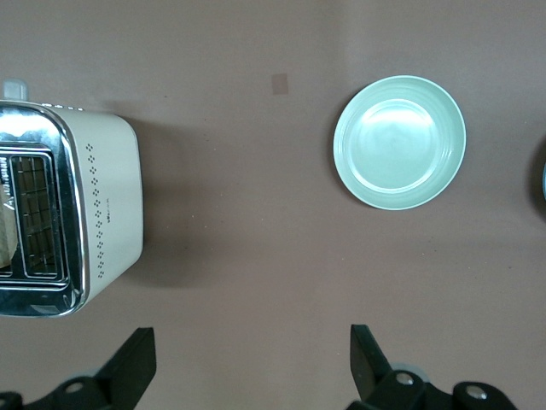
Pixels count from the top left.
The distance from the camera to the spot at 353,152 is 51.1cm.
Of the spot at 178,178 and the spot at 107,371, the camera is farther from the spot at 178,178.
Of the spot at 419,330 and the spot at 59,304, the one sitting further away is the spot at 419,330.
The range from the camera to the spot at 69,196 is 35.8cm.
